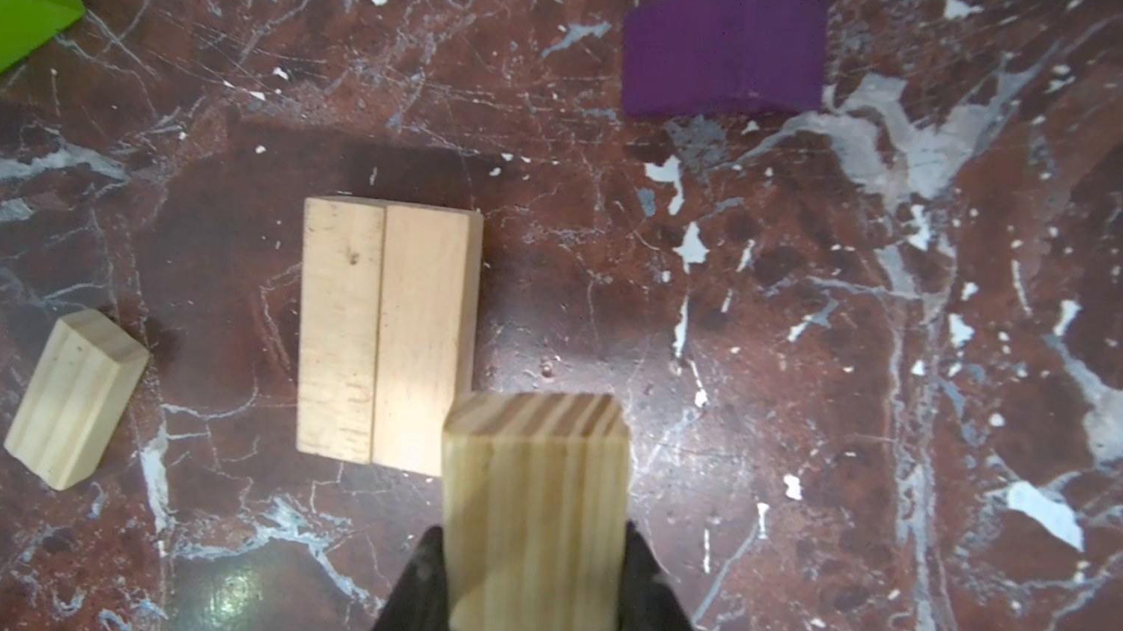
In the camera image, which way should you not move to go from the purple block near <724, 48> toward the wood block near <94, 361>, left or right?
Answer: Right
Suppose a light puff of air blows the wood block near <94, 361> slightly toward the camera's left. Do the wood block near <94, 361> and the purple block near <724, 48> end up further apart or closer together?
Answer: Further apart
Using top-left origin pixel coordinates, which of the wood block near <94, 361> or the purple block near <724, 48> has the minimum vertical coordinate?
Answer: The purple block
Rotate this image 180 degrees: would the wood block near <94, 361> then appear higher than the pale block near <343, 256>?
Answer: Yes
